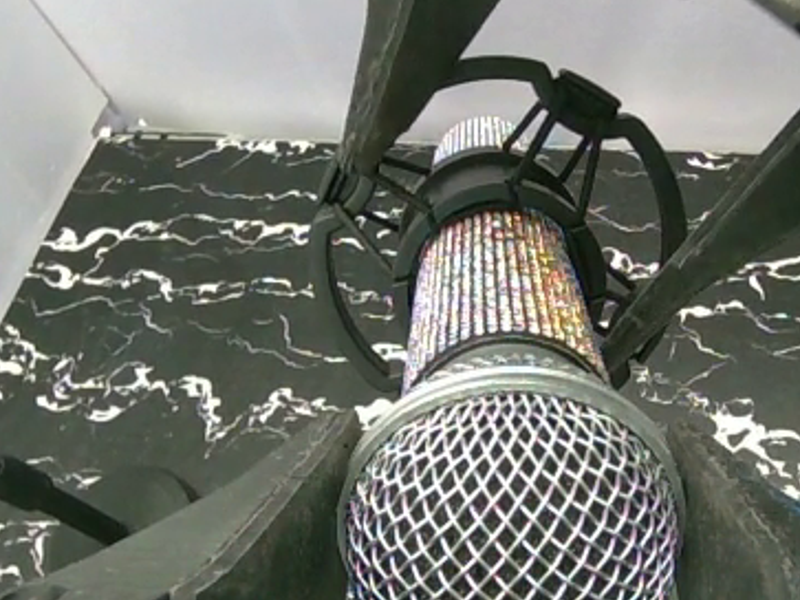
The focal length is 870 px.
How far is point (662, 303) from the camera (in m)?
0.174
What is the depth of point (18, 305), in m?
0.738
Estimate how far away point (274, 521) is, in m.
0.096
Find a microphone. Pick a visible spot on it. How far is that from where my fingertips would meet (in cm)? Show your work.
Where the fingertips would meet: at (512, 439), depth ≈ 14.9 cm
Microphone: at (512, 508), depth ≈ 10.8 cm
Forward = object depth - fingertip depth = 10.8 - 14.9 = -4.1 cm
Right of the fingertips ≈ 0.0 cm
Down from the fingertips ≈ 0.4 cm
Total distance = sqrt(forward^2 + right^2 + down^2) = sqrt((-4.1)^2 + 0.0^2 + 0.4^2) = 4.1 cm
